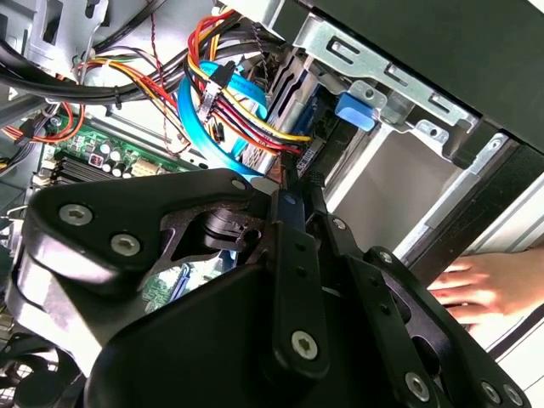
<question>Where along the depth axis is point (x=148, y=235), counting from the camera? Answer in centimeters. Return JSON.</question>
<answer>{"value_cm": 7.4}</answer>
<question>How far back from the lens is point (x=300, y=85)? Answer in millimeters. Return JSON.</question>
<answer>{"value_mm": 173}</answer>
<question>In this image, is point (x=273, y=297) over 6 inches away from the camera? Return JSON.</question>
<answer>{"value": false}</answer>
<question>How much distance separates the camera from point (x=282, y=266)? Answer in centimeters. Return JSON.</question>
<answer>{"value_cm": 8.2}</answer>
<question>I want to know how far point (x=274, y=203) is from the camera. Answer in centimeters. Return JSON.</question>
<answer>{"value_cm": 11.7}</answer>
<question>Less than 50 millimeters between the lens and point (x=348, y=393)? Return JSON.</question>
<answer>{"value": false}</answer>
